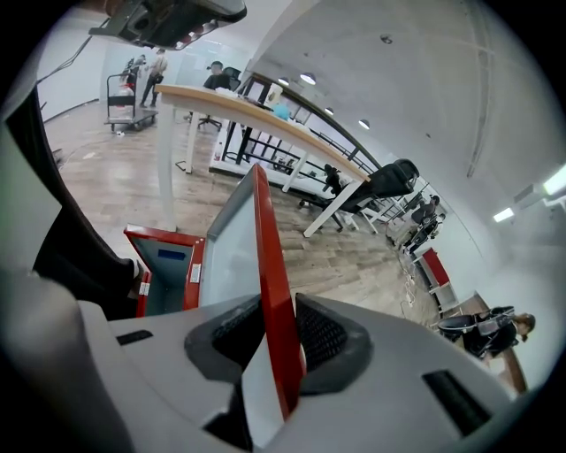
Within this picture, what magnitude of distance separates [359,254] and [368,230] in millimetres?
1052

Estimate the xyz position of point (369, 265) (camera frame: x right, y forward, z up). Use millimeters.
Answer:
(1164, 1560, -495)

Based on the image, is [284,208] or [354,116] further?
[354,116]

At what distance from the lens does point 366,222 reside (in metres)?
2.60

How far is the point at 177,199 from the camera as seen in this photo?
0.86 meters

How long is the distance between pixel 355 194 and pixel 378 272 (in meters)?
1.22

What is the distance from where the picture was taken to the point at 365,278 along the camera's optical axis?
1350 mm

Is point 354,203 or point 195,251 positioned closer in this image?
point 195,251

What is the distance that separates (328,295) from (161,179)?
1.28 m

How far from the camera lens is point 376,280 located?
144.0 cm

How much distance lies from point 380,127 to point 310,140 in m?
6.57

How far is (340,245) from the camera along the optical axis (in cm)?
150.5

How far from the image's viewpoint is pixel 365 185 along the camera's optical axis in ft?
3.44

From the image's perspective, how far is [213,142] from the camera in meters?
1.70

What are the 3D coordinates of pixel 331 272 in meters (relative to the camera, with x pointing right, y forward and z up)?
(0.453, 1.151, -0.398)

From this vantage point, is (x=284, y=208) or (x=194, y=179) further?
(x=284, y=208)

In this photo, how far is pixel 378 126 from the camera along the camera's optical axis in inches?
159.25
